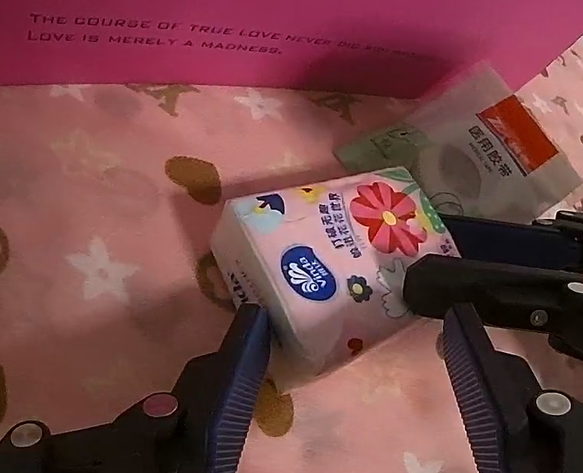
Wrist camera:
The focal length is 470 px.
The camera sees the spot at pixel (x=11, y=65) at a depth of five inches.
The camera sees the spot at pixel (x=191, y=457) at a depth of three inches.
The camera sees the spot at pixel (x=149, y=258) at a depth of five inches.
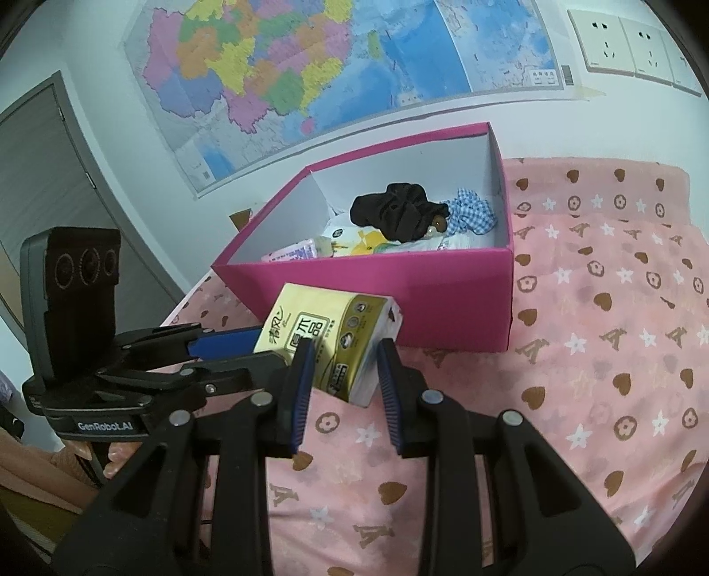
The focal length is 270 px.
The camera sees the spot at pixel (x=352, y=371) at a depth of five inches.
The camera sees the spot at pixel (x=201, y=369) at a depth of four inches.
The camera sees the spot at pixel (x=424, y=193) at a depth of twelve inches.
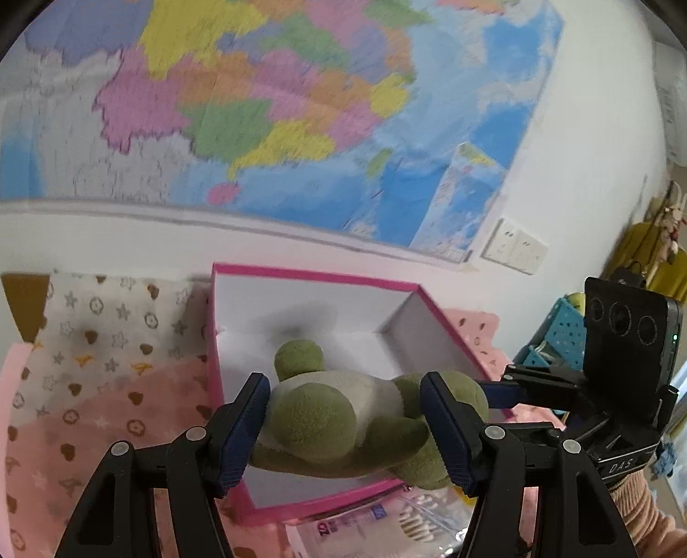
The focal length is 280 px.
The camera sees the spot at pixel (x=515, y=233) at a depth of nineteen inches.
The camera sees the spot at pixel (x=148, y=342) at a depth of eleven inches.
The camera sees the spot at pixel (x=288, y=306) at a depth of fourteen inches.
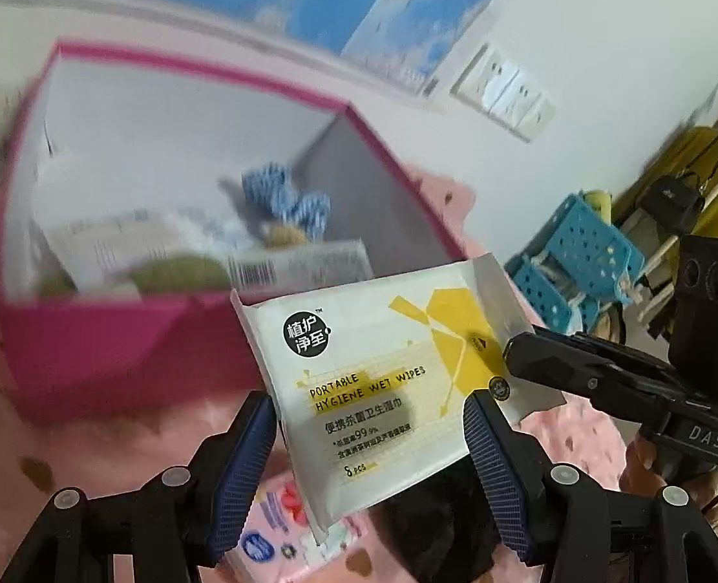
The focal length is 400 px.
The camera sees the spot at pixel (x=485, y=6) at a depth of fifteen inches.
The camera sees the spot at pixel (x=266, y=233) at a depth of fourteen inches.
The camera sees the spot at pixel (x=161, y=305) at a depth of five inches.
